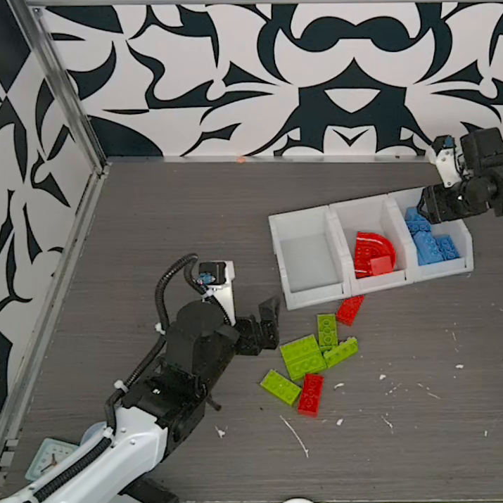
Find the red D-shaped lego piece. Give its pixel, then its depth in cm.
(373, 254), 103.8 cm
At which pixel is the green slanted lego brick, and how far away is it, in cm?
(347, 350), 92.9 cm
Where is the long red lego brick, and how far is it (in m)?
(347, 312), 0.978 m
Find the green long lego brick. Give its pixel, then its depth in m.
(327, 323), 0.948 m
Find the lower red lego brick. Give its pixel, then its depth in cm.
(312, 387), 88.2 cm
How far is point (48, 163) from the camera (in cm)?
107.0
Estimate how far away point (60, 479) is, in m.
0.486
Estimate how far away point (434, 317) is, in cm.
99.0
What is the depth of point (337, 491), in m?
0.801
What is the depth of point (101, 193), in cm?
122.0
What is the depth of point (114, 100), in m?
1.155
